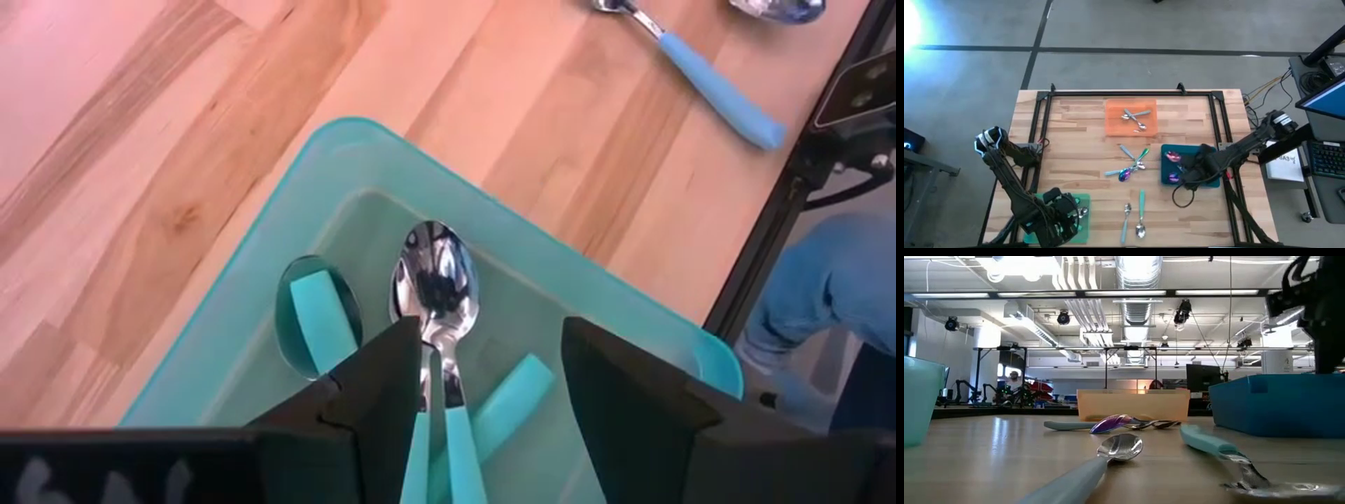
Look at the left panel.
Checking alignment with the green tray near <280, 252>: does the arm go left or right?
left
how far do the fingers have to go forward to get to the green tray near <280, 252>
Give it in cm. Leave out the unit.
10.7
